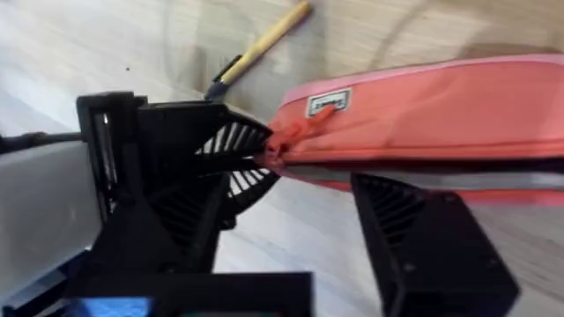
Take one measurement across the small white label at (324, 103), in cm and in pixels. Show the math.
Actual size ≈ 3.4 cm
Opposite edges: (307, 107), (350, 98)
Apparent size = √((350 - 307)² + (107 - 98)²) = 44 px
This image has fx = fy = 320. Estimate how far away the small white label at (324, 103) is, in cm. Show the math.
Depth = focal length · actual size / apparent size = 320 · 3.4 / 44 = 24.7 cm
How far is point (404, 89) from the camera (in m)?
0.217
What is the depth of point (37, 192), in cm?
14.1
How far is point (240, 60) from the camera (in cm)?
31.0
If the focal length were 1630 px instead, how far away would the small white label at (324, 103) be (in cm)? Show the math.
Depth = focal length · actual size / apparent size = 1630 · 3.4 / 44 = 126.0 cm
